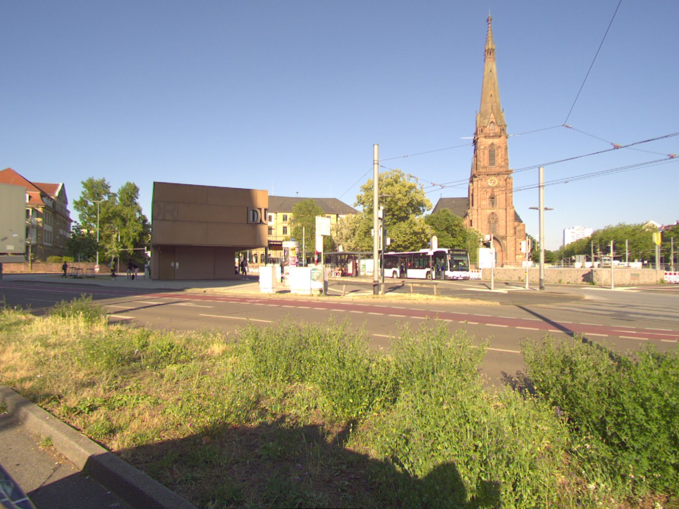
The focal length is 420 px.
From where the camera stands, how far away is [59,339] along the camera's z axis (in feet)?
24.5

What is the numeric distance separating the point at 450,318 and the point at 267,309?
19.7ft

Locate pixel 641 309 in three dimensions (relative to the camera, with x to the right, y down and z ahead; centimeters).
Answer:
(1114, 197, 1618)

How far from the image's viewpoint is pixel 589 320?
12.3m

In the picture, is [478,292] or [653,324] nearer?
[653,324]

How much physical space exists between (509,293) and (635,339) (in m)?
16.2

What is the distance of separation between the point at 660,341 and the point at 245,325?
9.11 meters

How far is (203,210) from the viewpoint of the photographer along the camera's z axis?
33416 millimetres

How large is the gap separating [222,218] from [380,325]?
26.0m

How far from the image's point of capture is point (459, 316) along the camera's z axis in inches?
501

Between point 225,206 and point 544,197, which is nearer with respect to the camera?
point 544,197

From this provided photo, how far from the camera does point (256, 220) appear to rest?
35.3 metres

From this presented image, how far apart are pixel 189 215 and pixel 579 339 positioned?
29.6 metres

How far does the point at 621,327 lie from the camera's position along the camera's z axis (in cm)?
1095

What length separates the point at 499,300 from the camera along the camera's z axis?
2012 centimetres

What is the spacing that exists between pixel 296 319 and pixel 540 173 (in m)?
20.1

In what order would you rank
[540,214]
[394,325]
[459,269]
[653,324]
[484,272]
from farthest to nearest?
[484,272]
[459,269]
[540,214]
[653,324]
[394,325]

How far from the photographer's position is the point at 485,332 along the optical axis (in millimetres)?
9956

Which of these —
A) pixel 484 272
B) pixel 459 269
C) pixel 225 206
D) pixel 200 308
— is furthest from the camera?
pixel 484 272

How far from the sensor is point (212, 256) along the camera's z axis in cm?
3701

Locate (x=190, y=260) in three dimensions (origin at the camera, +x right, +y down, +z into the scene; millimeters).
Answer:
(-12993, 526, 36230)

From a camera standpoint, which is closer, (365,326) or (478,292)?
(365,326)

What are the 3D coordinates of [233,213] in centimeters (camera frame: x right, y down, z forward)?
(-874, -329, 3444)
